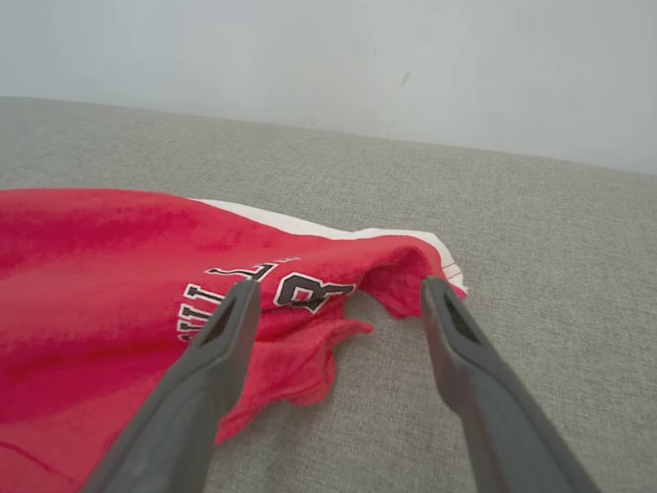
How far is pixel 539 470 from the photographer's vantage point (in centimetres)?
5.8

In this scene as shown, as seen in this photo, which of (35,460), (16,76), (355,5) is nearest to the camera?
(35,460)

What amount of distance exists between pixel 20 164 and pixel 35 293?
0.217m

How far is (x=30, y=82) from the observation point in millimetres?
660

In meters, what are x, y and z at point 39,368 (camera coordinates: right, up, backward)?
(-0.112, -0.047, -0.158)

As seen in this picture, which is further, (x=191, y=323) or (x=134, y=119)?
(x=134, y=119)

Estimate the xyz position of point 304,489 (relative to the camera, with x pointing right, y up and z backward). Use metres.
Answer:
(-0.009, -0.086, -0.136)

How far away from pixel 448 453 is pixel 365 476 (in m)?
0.032

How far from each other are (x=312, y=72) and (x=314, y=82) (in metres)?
0.011

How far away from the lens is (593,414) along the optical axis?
14.8 centimetres

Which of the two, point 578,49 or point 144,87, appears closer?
point 578,49

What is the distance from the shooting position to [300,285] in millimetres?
155

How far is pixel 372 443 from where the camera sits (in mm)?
146

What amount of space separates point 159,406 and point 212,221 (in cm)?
14.8

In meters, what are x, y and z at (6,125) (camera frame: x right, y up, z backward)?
(-0.303, 0.113, -0.400)

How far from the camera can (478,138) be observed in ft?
1.566

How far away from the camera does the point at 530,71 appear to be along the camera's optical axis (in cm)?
42.0

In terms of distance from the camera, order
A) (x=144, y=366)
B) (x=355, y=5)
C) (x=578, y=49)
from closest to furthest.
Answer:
1. (x=144, y=366)
2. (x=578, y=49)
3. (x=355, y=5)

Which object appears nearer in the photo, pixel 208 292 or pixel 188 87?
pixel 208 292

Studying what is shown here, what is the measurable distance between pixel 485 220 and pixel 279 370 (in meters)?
0.166

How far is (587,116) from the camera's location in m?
0.424

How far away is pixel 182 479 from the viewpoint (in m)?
0.063

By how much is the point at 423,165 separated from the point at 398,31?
0.693 ft
